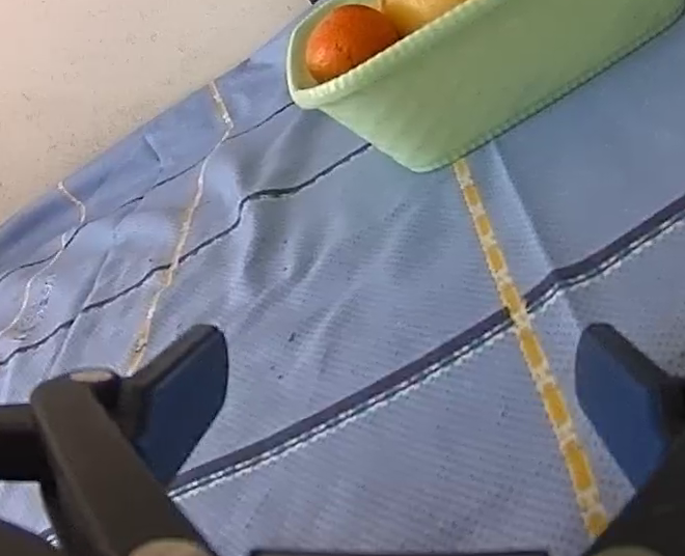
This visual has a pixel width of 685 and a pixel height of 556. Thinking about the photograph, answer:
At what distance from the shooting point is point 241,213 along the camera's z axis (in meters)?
0.371

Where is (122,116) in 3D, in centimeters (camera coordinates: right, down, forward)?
(-18.5, -13.1, 62.3)

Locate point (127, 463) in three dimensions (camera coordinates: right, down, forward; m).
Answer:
(-0.023, 0.020, 0.078)

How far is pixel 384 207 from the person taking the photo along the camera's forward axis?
0.294m

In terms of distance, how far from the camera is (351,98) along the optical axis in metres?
0.262

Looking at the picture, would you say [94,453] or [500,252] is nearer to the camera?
[94,453]

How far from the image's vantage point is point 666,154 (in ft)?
0.702

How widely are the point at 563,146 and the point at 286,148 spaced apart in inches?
7.41

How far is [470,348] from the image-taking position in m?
0.208

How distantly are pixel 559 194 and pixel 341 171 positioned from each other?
13.3 cm

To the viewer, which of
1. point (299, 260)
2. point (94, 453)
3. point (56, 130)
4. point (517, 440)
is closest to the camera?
point (94, 453)

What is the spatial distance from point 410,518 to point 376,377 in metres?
0.053

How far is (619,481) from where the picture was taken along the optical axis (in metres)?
0.151

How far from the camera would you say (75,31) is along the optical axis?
581mm

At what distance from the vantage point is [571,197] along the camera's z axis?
22.8 centimetres

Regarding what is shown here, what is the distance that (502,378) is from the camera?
19.3 centimetres

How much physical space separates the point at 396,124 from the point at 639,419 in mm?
189

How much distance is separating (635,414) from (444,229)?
6.27 inches

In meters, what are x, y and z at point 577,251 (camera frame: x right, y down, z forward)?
(0.065, -0.006, 0.209)

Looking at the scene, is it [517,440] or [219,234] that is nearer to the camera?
[517,440]

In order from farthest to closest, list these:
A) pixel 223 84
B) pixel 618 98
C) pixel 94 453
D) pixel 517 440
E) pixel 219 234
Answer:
1. pixel 223 84
2. pixel 219 234
3. pixel 618 98
4. pixel 517 440
5. pixel 94 453

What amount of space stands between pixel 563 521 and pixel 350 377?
0.091m

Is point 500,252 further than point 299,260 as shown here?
No
